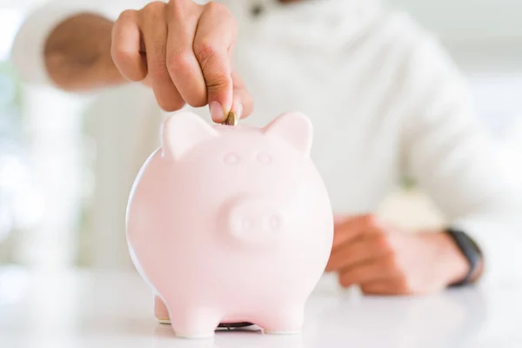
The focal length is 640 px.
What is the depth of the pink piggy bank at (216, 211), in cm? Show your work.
Edge pixels: (189, 111), (189, 338)
Real size ≈ 18.5 cm
Size in pixels = 338 − 111 = 227 px
Depth = focal length × real size / size in pixels = 640 × 18.5 / 227 = 52.2 cm
